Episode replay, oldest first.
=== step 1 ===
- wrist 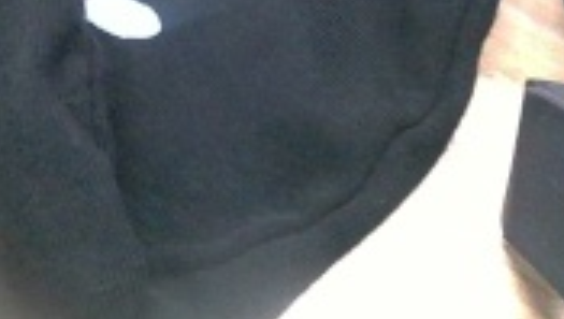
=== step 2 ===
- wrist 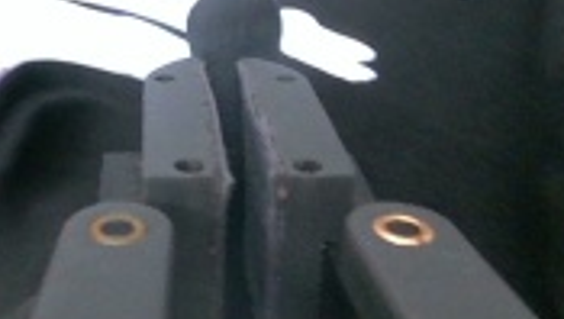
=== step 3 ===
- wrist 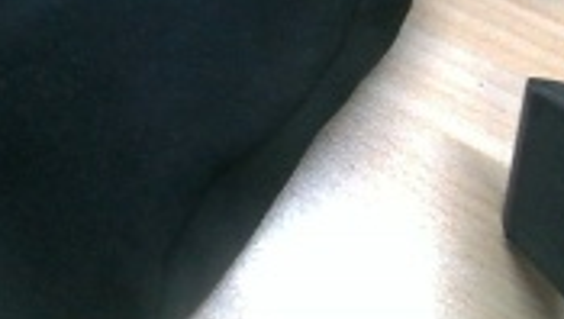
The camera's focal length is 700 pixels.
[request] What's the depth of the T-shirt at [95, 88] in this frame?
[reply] 102 mm.
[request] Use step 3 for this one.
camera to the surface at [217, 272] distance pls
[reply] 99 mm.
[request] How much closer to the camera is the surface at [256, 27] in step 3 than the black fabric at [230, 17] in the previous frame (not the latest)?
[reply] 31 mm.
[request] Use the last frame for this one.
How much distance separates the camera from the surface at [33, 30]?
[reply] 105 mm.
